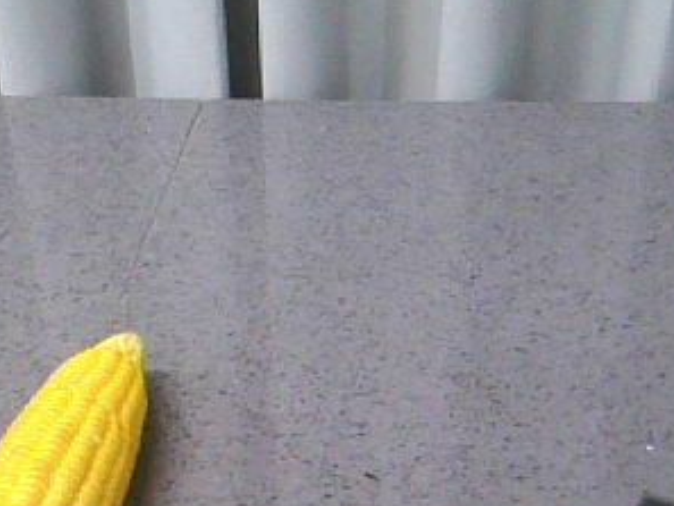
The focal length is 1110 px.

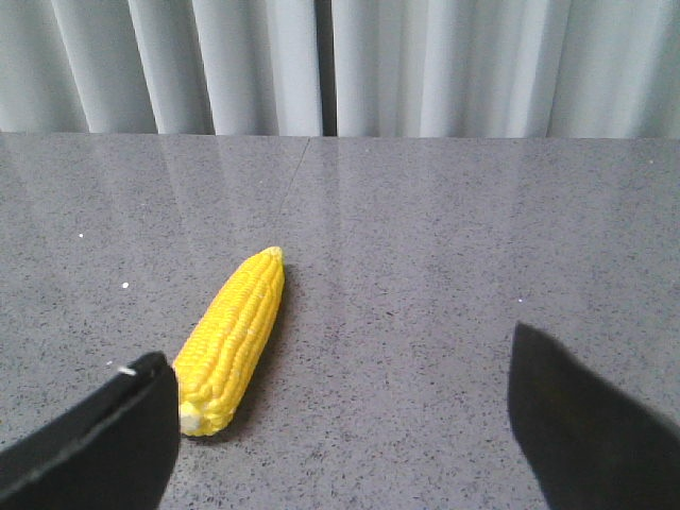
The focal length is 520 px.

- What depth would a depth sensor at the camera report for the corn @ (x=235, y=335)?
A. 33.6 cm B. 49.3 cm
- A
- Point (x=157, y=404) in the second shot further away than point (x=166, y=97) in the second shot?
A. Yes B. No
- B
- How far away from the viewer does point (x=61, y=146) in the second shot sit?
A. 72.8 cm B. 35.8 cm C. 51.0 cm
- A
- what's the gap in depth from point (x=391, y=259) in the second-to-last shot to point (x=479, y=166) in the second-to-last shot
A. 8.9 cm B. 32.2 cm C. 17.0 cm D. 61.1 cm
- A
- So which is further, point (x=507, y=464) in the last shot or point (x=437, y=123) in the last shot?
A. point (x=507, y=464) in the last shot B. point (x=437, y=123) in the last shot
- B
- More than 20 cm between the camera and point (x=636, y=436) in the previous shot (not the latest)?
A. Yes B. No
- A
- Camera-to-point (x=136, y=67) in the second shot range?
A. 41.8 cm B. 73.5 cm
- B
